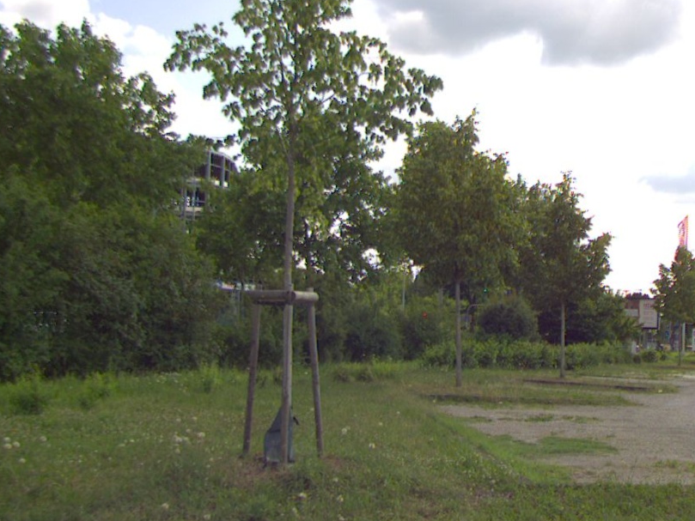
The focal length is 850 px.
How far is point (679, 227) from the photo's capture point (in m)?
72.2

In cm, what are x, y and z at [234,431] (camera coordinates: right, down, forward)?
(-118, 175, 906)

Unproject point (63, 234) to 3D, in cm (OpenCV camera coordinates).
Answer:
(-565, -45, 1784)

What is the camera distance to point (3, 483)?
640 centimetres

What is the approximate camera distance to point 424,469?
6535mm

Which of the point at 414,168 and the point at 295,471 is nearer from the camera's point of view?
the point at 295,471

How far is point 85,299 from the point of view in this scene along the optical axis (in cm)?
1785

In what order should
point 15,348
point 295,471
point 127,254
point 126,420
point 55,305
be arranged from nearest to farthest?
point 295,471, point 126,420, point 15,348, point 55,305, point 127,254

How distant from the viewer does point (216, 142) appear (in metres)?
7.59

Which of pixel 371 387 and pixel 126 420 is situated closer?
pixel 126 420

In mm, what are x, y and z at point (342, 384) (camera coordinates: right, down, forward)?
(-79, 2289, 16270)

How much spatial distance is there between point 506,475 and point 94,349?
13578 mm

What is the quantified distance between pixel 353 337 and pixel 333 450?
2096 centimetres

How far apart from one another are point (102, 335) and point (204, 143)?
449 inches

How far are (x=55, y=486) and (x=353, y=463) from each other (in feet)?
7.21

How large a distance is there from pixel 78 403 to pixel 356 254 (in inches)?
1130

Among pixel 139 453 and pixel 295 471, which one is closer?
pixel 295 471

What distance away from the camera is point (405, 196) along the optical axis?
18247 millimetres

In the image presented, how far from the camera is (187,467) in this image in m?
6.40

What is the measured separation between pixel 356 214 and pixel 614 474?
32.0 meters

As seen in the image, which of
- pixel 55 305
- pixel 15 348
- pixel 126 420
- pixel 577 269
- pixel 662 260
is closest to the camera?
pixel 126 420

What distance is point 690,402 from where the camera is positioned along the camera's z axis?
1813cm

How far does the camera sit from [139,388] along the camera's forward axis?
46.6 ft
